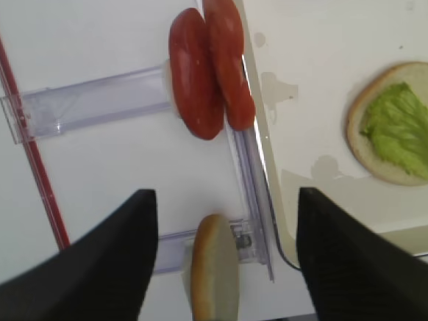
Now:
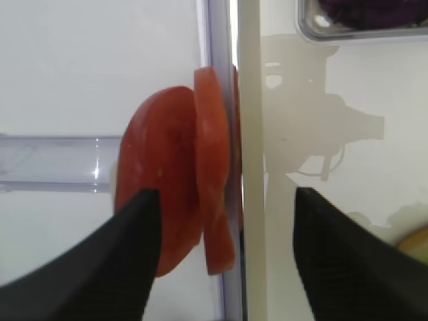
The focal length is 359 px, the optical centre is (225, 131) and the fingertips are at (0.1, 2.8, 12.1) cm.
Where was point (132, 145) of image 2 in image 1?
[177, 43]
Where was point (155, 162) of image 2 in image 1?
[195, 53]
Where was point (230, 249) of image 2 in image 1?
[252, 106]
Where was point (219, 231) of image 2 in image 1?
[243, 92]
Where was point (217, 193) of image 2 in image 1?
[239, 64]
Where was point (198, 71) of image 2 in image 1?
out of view
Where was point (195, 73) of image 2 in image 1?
out of view
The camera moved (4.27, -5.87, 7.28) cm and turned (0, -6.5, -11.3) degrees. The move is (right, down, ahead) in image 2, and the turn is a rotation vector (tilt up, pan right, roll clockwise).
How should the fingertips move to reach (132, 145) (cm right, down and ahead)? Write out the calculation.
Same point in image 1: (177, 43)
Lens distortion: small
Corrected for the turn = (177, 43) rotated by (0, 6.5, 11.3) degrees = (236, 40)
Shift in y = 40 − 145 = -105 px
Pixels from centre = 40 − 131 = -91 px
Depth = (focal length × move down − pixels from centre × move ahead) / shift = (359 × (-5.87) − (-91) × 7.28) / (-105) = (-2107.33 − (-662.48)) / (-105) = -1444.85 / (-105) = 13.8 cm
Right of the camera = (x − centre x) × depth / focal length = (132 − 225) × 13.8 / 359 = -3.6 cm
Down from the camera = (y − centre y) × depth / focal length = (145 − 131) × 13.8 / 359 = 0.5 cm
From the fingertips = (right, down, depth) − fingertips = (-3.6, 0.5, 13.8) − (0.1, 2.8, 12.1) = (-3.7, -2.3, 1.7) cm
Is that point where the fingertips would close? no
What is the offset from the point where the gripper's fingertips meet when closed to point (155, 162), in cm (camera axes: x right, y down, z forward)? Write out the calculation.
Same point in image 1: (195, 53)
Lens distortion: small
Corrected for the turn = (195, 53) rotated by (0, 6.5, 11.3) degrees = (251, 53)
Shift in y = 53 − 162 = -109 px
Pixels from centre = 53 − 131 = -78 px
Depth = (focal length × move down − pixels from centre × move ahead) / shift = (359 × (-5.87) − (-78) × 7.28) / (-109) = (-2107.33 − (-567.84)) / (-109) = -1539.49 / (-109) = 14.1 cm
Right of the camera = (x − centre x) × depth / focal length = (155 − 225) × 14.1 / 359 = -2.7 cm
Down from the camera = (y − centre y) × depth / focal length = (162 − 131) × 14.1 / 359 = 1.2 cm
From the fingertips = (right, down, depth) − fingertips = (-2.7, 1.2, 14.1) − (0.1, 2.8, 12.1) = (-2.8, -1.6, 2.0) cm
Is that point where the fingertips would close? no
